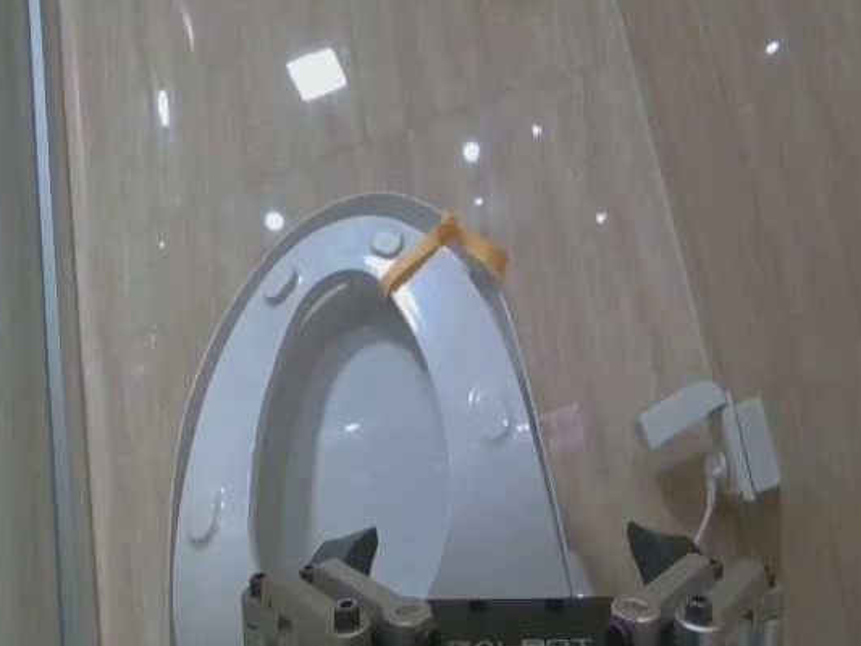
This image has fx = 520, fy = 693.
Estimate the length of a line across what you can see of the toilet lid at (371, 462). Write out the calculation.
Physical size ≈ 36.7 cm
Edge pixels: (174, 508), (535, 424)
Size in pixels = √((535 − 174)² + (508 − 424)²) = 371 px
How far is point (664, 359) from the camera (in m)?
0.79
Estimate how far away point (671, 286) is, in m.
0.81
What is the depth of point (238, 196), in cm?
93.2
